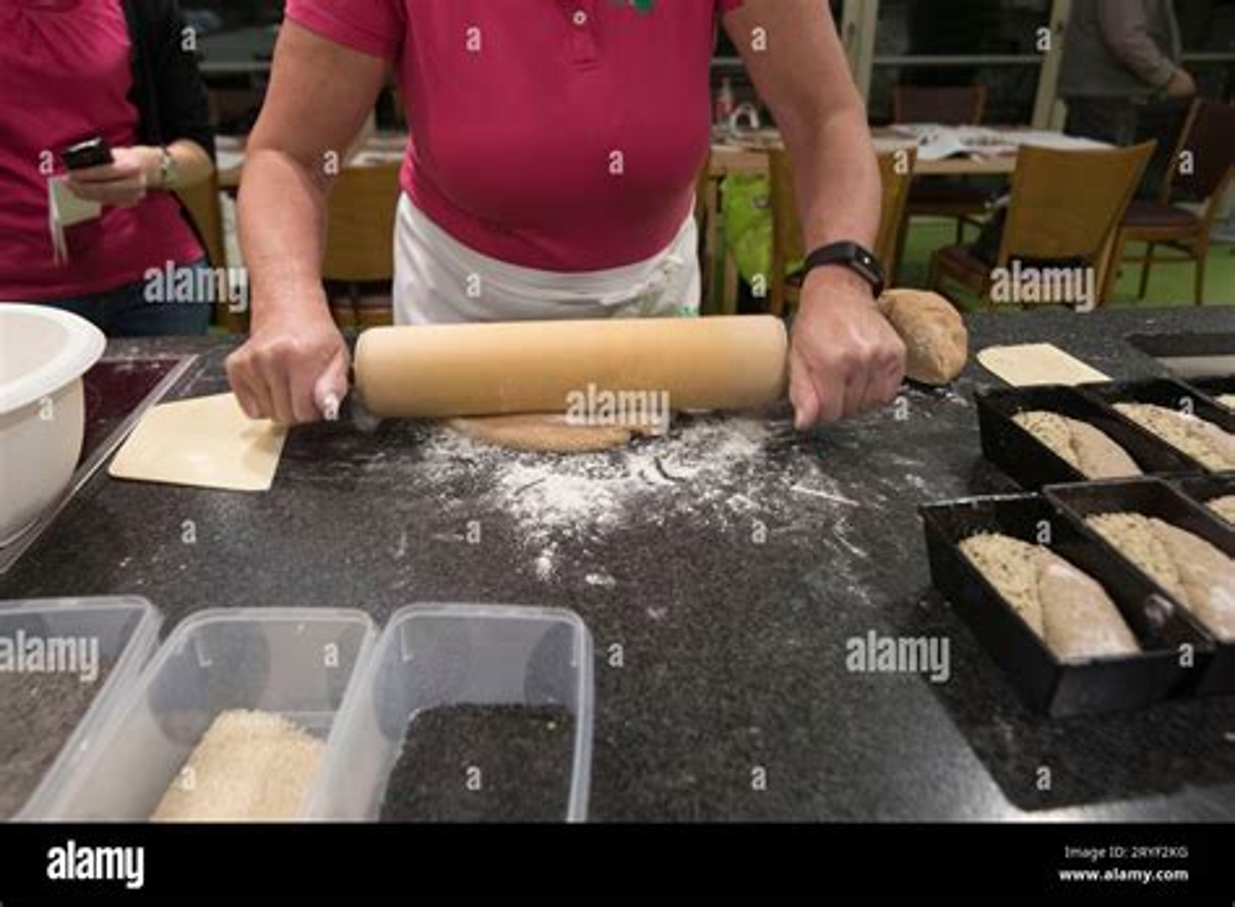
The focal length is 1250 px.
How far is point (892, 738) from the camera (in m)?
0.640
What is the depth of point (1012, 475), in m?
0.857
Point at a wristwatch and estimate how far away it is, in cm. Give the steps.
Position in the image: (848, 261)
Opposite edges: (806, 256), (881, 272)
Size in pixels = sqrt((881 - 806)^2 + (272 - 256)^2) = 77 px
True size: about 5.7 cm
Distance = focal length * true size / size in pixels = 1250 * 5.7 / 77 = 92.5 cm
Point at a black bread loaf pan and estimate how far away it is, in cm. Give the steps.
Position in the image: (1027, 647)
Opposite edges: (921, 512), (1181, 694)
Size in pixels = sqrt((1181 - 921)^2 + (694 - 512)^2) = 317 px
True size: about 16.7 cm
Distance = focal length * true size / size in pixels = 1250 * 16.7 / 317 = 65.9 cm
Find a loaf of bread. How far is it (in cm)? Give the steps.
Position in the image: (1051, 598)
Opposite edges: (970, 538), (1129, 652)
Size in pixels = sqrt((1129 - 970)^2 + (652 - 538)^2) = 196 px
True size: about 10.6 cm
Distance = focal length * true size / size in pixels = 1250 * 10.6 / 196 = 67.6 cm
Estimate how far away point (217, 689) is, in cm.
69.8
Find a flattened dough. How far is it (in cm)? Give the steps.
Position in the image: (545, 433)
Opposite edges: (446, 423), (644, 433)
Size in pixels = sqrt((644 - 446)^2 + (433 - 423)^2) = 198 px
True size: about 14.4 cm
Distance = focal length * true size / size in pixels = 1250 * 14.4 / 198 = 90.9 cm
